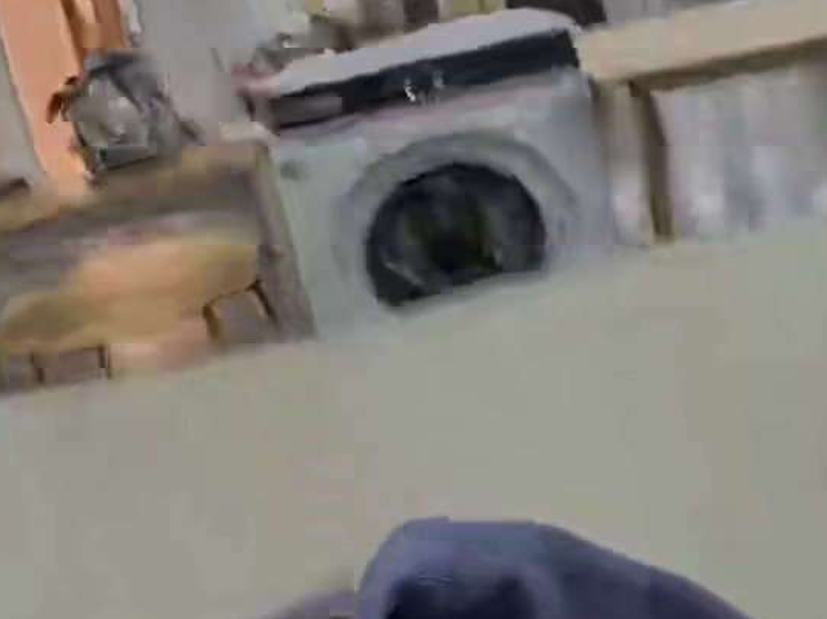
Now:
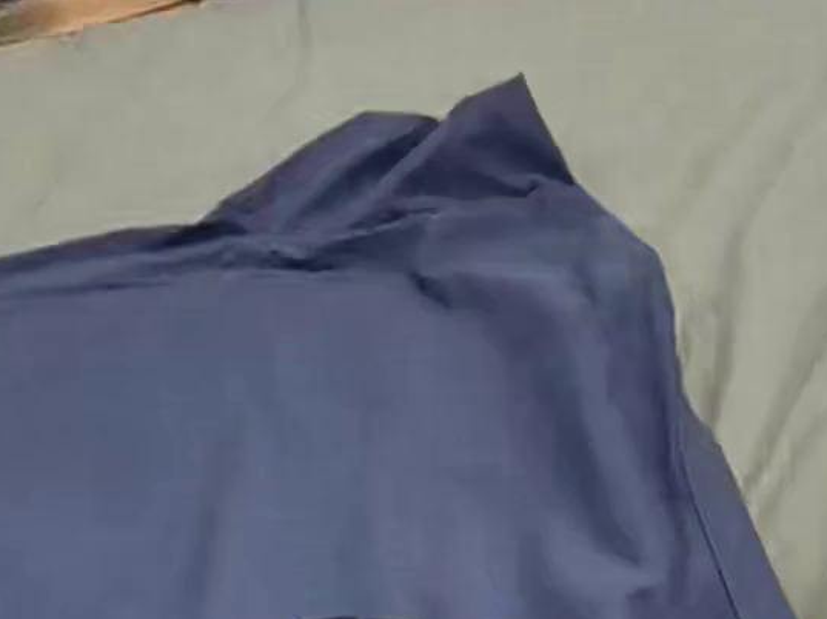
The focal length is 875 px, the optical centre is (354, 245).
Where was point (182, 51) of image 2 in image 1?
[197, 431]
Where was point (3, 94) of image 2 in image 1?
[14, 475]
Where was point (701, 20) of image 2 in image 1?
[703, 403]
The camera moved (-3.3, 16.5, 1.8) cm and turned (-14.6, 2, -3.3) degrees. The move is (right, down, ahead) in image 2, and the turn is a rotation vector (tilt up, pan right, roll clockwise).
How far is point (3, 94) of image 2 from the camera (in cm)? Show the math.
Same point in image 1: (14, 475)
Lens distortion: too large to triangulate
Estimated depth ≈ 90.9 cm
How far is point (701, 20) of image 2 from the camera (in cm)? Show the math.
Same point in image 1: (703, 403)
Lens distortion: too large to triangulate
Estimated depth ≈ 71.5 cm
